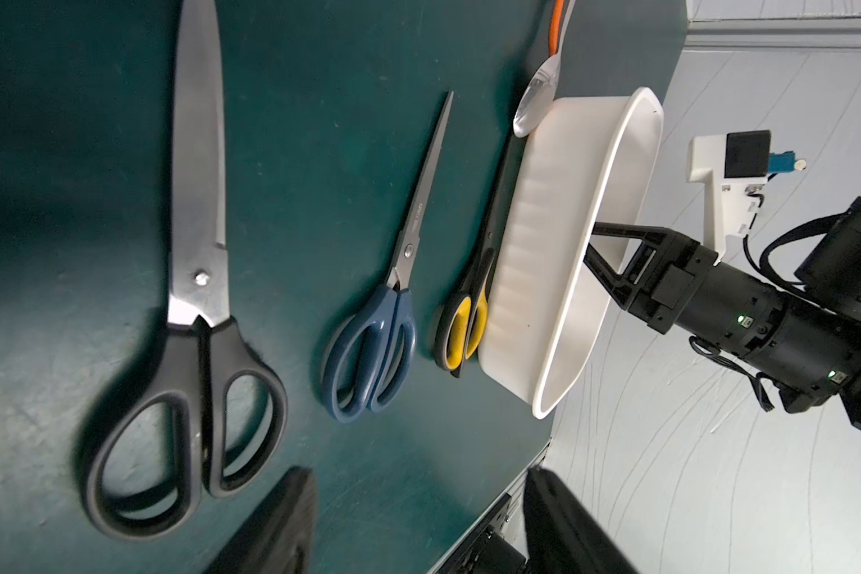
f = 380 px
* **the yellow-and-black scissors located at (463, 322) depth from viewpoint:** 26 cm
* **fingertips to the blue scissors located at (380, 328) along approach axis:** 10 cm
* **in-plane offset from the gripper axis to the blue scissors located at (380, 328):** left 2 cm, down 2 cm
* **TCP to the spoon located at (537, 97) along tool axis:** 21 cm
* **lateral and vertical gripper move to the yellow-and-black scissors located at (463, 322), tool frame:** right 3 cm, down 6 cm
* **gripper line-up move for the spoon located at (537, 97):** right 8 cm, up 8 cm
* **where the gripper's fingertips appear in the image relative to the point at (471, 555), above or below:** above
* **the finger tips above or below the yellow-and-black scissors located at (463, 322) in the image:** below
